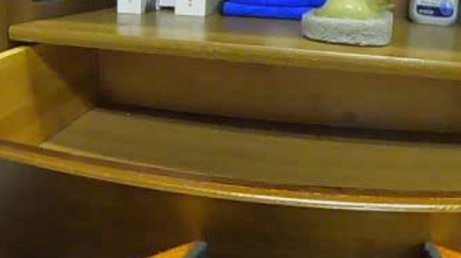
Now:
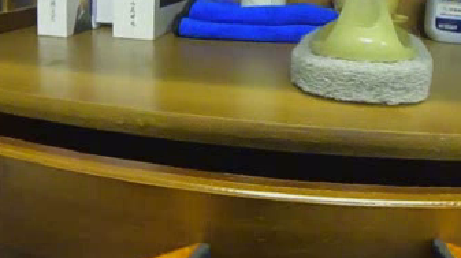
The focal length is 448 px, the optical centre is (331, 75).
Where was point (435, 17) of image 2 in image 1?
[416, 4]
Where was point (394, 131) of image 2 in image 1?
[358, 55]
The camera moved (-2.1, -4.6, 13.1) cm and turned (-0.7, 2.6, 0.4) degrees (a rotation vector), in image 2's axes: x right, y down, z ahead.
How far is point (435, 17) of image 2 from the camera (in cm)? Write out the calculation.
Same point in image 1: (416, 4)
Lens distortion: too large to triangulate
Estimated depth ≈ 42.6 cm
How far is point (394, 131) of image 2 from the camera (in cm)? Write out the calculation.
Same point in image 1: (358, 55)
Lens distortion: too large to triangulate
Estimated depth ≈ 17.7 cm
